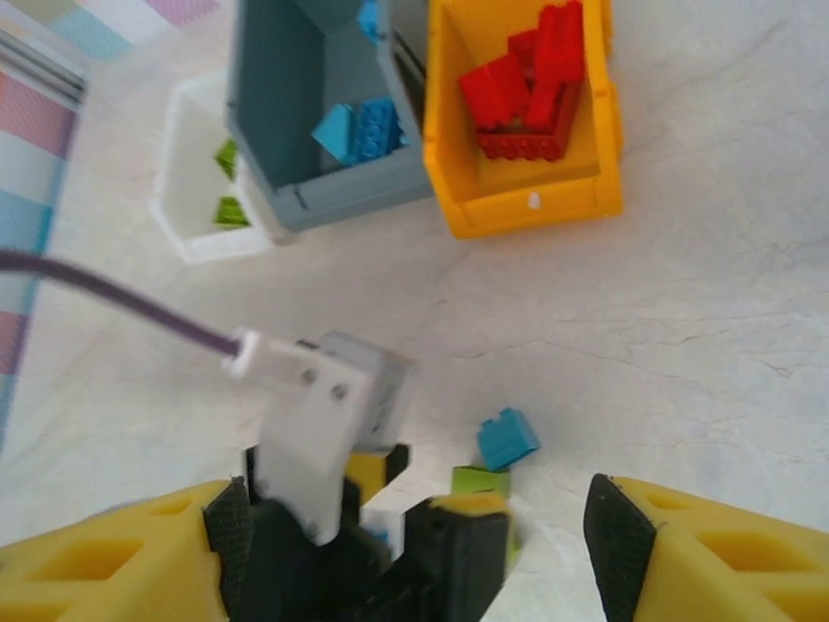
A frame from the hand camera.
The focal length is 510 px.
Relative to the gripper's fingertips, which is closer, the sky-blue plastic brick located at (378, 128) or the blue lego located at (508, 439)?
the blue lego
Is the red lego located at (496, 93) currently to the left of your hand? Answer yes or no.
no
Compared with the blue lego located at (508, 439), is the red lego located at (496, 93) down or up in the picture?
up
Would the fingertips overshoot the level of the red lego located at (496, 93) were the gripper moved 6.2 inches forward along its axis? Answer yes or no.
no
